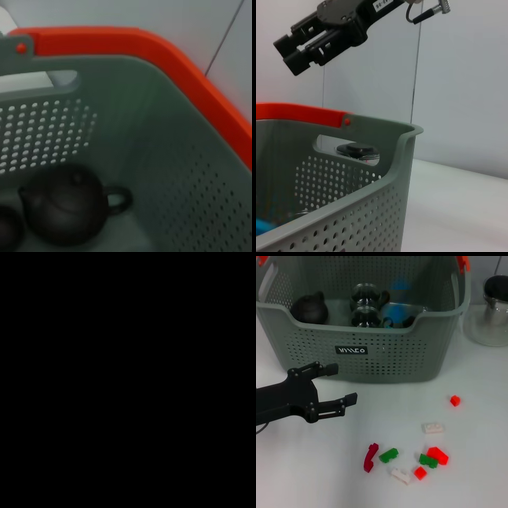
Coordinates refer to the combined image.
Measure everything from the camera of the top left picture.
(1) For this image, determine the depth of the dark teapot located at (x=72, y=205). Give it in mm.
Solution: approx. 423 mm
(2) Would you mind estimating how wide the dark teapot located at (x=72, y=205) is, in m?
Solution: approx. 0.072 m
